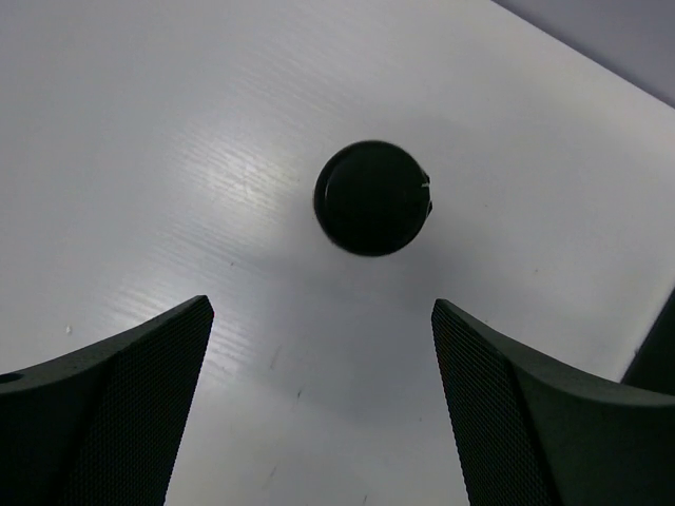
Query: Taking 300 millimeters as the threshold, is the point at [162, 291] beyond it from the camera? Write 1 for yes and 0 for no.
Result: 0
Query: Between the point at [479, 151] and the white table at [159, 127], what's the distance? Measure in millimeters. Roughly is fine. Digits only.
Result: 184
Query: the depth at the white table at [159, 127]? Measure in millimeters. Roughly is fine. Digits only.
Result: 229
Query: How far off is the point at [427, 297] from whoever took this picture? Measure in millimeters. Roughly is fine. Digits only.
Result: 251
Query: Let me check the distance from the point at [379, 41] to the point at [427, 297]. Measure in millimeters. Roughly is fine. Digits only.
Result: 151
